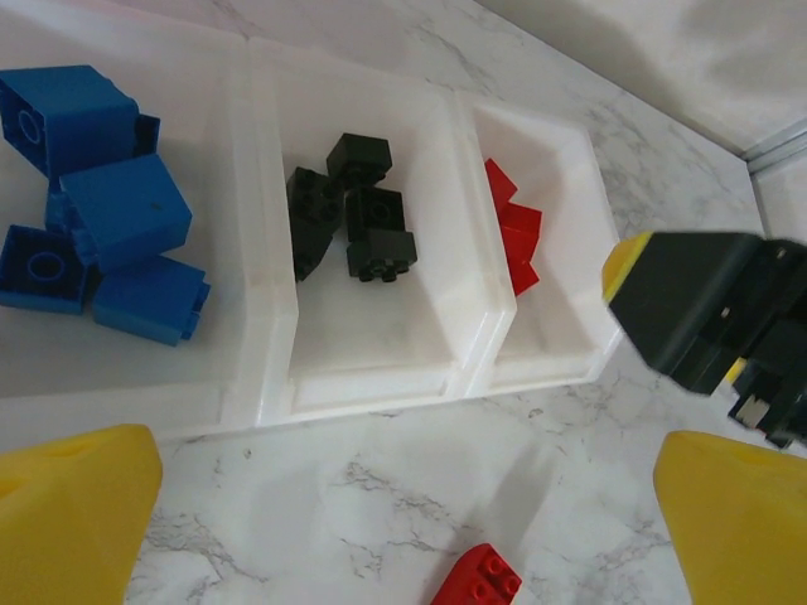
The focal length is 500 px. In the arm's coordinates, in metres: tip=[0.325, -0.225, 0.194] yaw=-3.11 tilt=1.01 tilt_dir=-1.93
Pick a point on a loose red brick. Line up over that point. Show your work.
Loose red brick: pixel (482, 581)
Going straight down, the gripper lands at: (218, 478)
Error right in the image ≈ 0.142 m
Error up in the image ≈ -0.049 m
Image right, in the arm's axes = (cos(yaw), sin(yaw)) = (cos(-3.11), sin(-3.11)) = (-1.000, -0.032)
Image up, in the arm's axes = (-sin(yaw), cos(yaw)) = (0.032, -1.000)
Move = error right · image right + error up · image up = 0.142 · (-1.000, -0.032) + (-0.049) · (0.032, -1.000) = (-0.144, 0.044) m
Goal = tip + move = (0.325, -0.225) + (-0.144, 0.044) = (0.181, -0.181) m
Distance to move = √((-0.144)² + 0.044²) = 0.151 m
Lined up already (within 0.02 m)? 0.151 ≥ 0.02, so no
